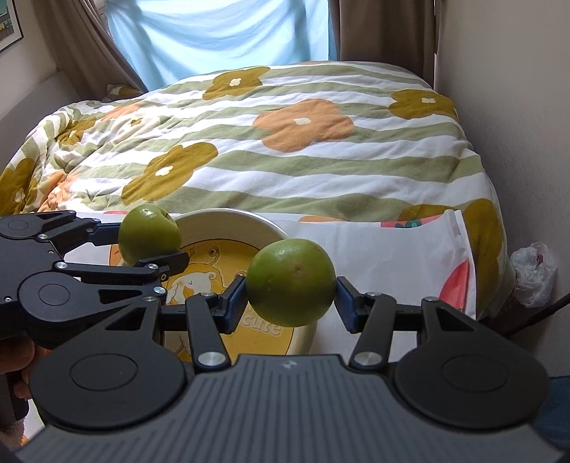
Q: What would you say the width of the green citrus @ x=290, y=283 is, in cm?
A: 4.4cm
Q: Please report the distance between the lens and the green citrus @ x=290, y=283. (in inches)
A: 4.6in
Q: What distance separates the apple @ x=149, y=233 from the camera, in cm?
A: 17.9cm
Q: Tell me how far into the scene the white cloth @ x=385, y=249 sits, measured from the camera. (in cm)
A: 23.8cm
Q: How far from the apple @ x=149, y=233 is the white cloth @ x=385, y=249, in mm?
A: 204mm
